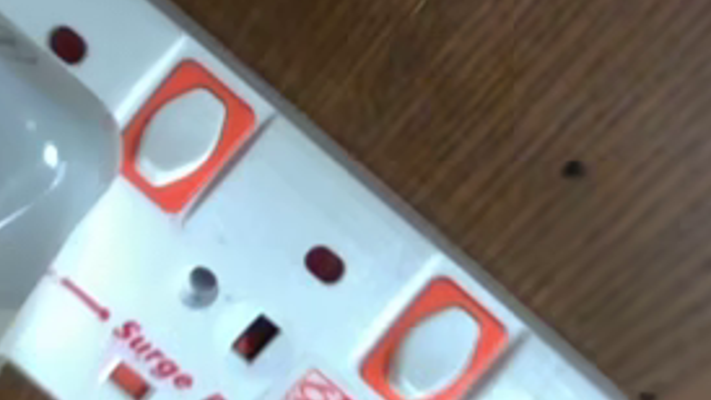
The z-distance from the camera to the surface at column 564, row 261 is 6 inches.
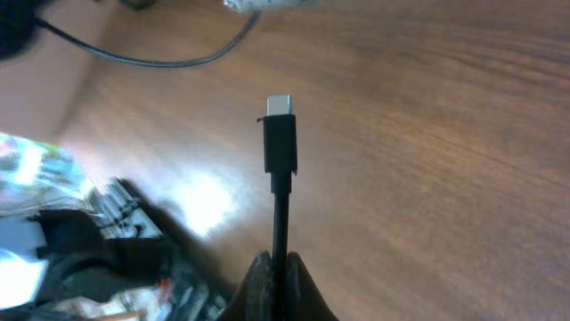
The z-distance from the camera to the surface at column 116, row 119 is 23 inches.
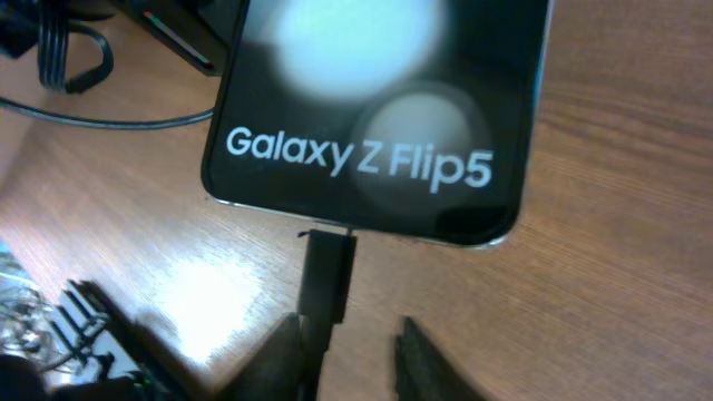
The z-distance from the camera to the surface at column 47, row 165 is 23 inches.
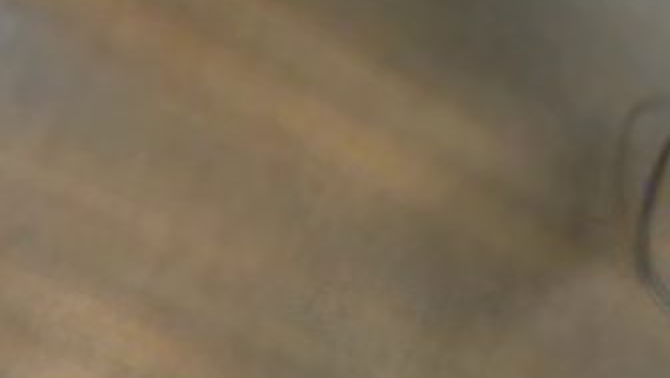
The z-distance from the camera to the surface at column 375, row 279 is 16 inches.
